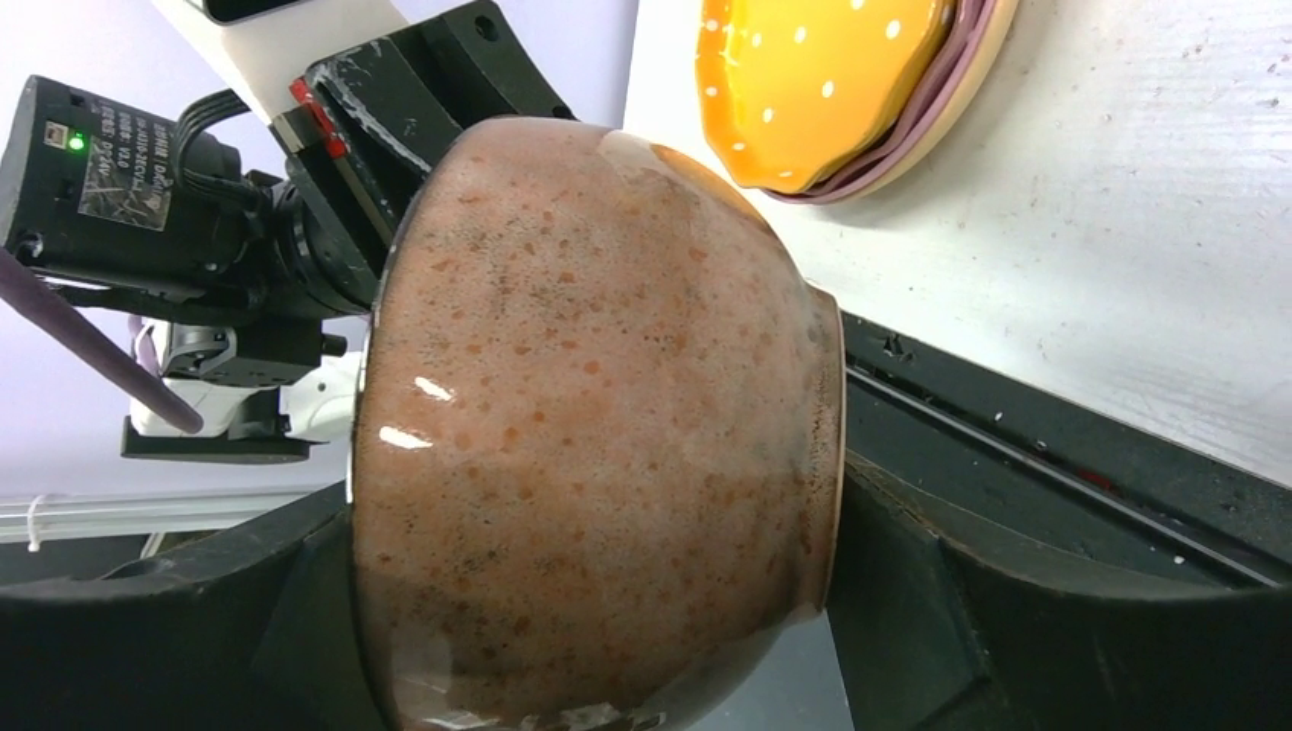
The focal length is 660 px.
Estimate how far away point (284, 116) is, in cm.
16.2
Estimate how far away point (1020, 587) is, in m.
0.066
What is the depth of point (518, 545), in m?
0.085
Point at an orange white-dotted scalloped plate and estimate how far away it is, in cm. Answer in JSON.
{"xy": [809, 64], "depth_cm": 34.0}
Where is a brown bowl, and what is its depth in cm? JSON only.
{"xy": [599, 463], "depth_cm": 8.6}
